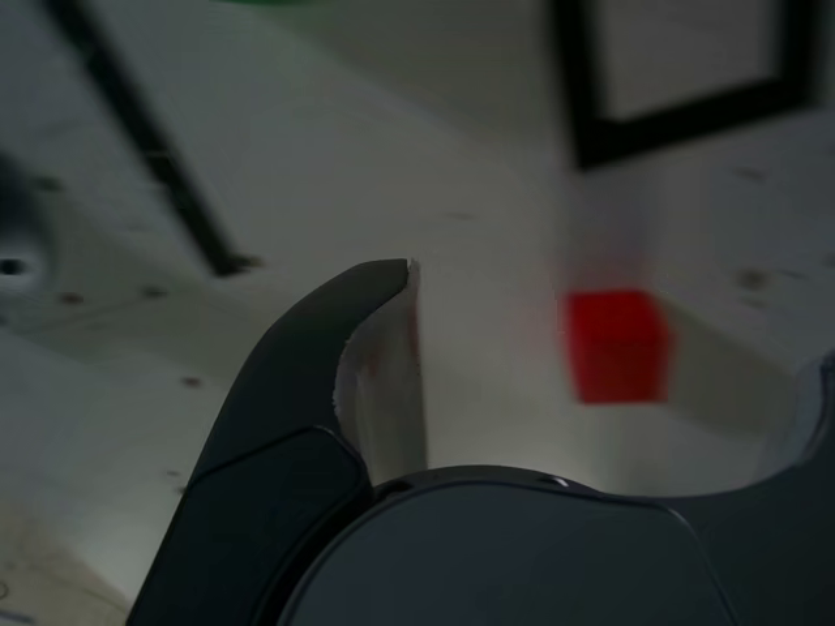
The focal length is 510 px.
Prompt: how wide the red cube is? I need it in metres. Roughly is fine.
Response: 0.05 metres

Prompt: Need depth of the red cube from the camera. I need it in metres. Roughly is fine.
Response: 0.22 metres

